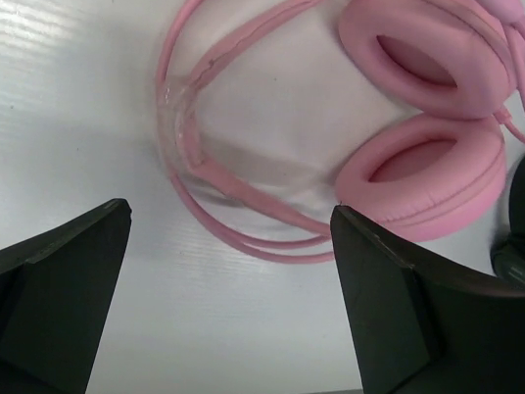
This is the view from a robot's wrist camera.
<question>To keep clear of the headphones at 441,36, should the operator jog the gripper to the left or right, as seen in the camera image?
1: left 2: right</question>
<answer>1</answer>
<question>If the camera rolled a full turn around its lens axis, which side of the image would the headphones at 441,36 be on, right or left?
1: right 2: left</question>
<answer>1</answer>
<question>Would a line sliding down from the top of the photo reach the earcup at 427,175 before the headphones at 441,36?
1: yes 2: no</question>
<answer>2</answer>
